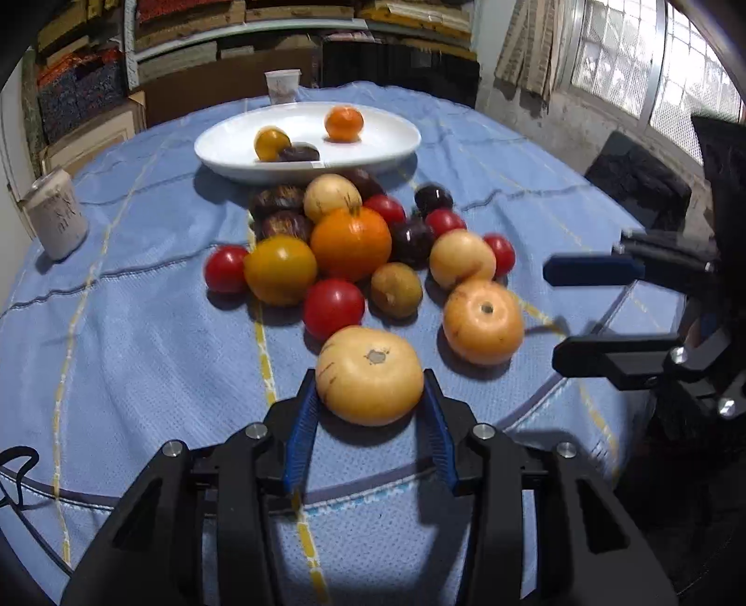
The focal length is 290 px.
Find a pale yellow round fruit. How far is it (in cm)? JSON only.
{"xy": [369, 373], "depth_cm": 9.8}
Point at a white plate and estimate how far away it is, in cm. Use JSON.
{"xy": [390, 137], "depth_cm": 31.2}
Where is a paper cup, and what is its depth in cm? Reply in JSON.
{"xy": [283, 80], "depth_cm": 41.5}
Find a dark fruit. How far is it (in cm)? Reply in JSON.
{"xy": [431, 196], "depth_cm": 21.1}
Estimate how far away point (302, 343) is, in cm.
14.1
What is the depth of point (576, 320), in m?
0.159
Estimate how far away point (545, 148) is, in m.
1.203
